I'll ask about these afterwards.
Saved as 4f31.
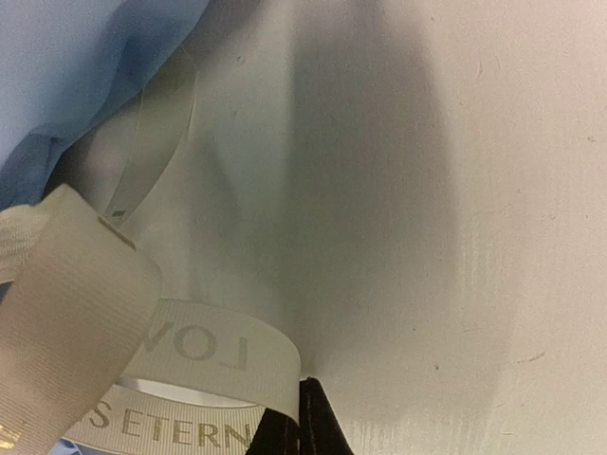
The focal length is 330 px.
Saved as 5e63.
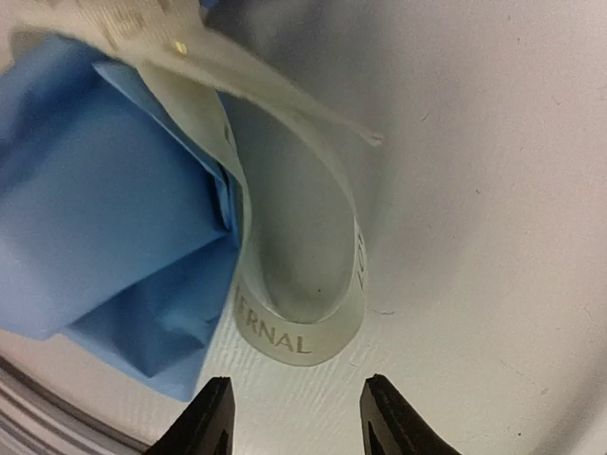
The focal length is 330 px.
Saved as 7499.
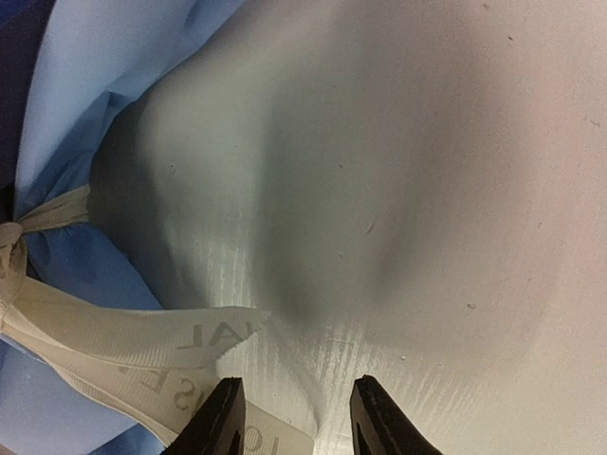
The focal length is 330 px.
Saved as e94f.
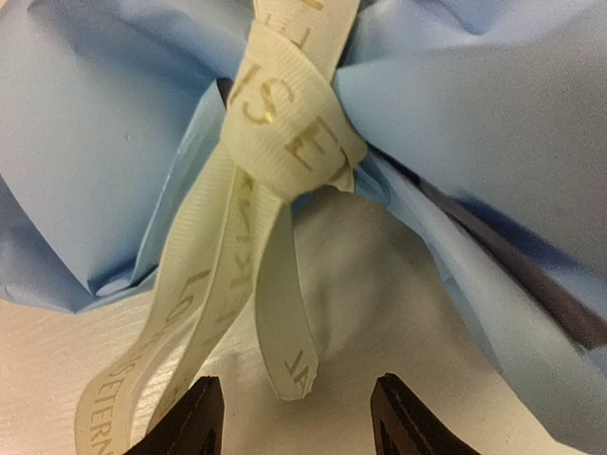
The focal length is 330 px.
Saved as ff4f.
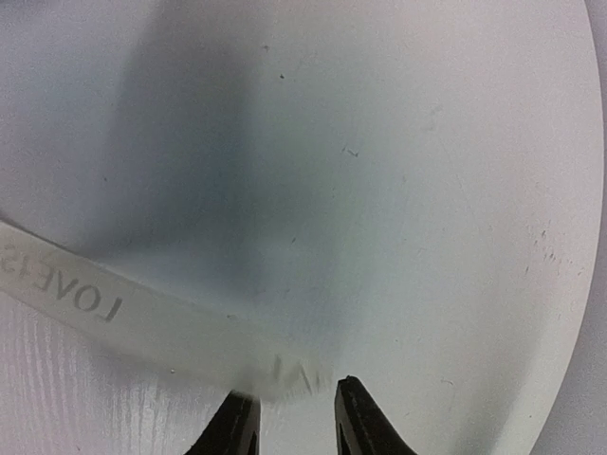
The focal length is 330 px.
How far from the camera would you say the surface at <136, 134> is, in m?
0.096m
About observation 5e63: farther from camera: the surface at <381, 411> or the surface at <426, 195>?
the surface at <426, 195>
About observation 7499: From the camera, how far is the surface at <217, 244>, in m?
0.119m
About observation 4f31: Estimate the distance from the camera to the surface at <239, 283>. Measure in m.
0.102m
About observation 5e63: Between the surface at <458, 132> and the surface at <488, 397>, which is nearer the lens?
the surface at <458, 132>
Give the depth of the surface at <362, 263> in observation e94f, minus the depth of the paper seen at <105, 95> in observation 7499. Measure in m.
0.031m
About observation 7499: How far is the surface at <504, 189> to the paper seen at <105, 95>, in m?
0.136m
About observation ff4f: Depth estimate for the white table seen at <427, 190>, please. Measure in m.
0.142m
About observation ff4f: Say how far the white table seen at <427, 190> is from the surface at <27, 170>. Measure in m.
0.162m
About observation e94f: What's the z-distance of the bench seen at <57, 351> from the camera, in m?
0.104m
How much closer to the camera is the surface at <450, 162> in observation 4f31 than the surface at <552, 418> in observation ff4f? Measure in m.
0.168m
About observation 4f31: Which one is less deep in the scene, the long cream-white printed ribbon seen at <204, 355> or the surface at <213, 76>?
the long cream-white printed ribbon seen at <204, 355>
